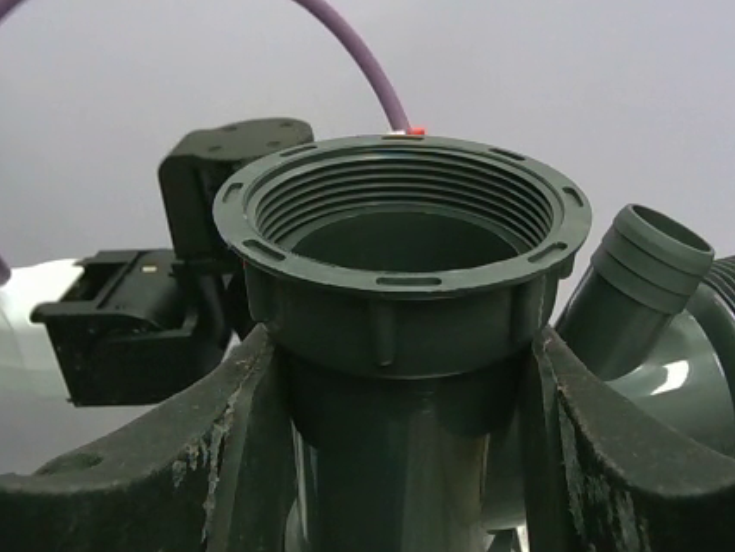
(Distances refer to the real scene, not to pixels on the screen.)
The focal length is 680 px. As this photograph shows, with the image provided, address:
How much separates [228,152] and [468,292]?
8.82 inches

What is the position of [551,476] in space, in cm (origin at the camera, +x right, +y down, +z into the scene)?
(2.6, 2.8, 9.4)

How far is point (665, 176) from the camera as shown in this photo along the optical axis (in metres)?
0.775

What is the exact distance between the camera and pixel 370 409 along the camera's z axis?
117 mm

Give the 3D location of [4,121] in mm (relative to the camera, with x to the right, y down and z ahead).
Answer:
(-307, -132, 602)

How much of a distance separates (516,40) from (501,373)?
1.985 feet

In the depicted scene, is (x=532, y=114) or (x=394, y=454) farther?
(x=532, y=114)

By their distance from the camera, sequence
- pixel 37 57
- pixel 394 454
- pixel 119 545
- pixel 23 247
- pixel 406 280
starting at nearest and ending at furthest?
1. pixel 119 545
2. pixel 406 280
3. pixel 394 454
4. pixel 37 57
5. pixel 23 247

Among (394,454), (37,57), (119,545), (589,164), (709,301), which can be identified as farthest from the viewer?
(589,164)

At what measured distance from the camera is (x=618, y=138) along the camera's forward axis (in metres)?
0.735

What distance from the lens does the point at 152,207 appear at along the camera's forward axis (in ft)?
2.167

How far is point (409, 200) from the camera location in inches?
5.92

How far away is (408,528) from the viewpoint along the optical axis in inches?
5.19

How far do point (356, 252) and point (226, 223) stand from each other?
0.039 meters

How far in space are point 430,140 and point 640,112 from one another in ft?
2.179

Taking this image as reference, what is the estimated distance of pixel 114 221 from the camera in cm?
66.0

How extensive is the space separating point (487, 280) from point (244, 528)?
0.160ft

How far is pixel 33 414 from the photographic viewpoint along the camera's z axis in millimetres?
751

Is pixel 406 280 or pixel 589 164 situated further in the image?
pixel 589 164

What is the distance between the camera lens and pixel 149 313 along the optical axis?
335mm

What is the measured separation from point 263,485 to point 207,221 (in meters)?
0.225

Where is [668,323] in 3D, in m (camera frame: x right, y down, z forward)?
(0.066, 0.010, 0.143)

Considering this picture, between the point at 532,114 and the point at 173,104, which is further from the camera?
the point at 532,114
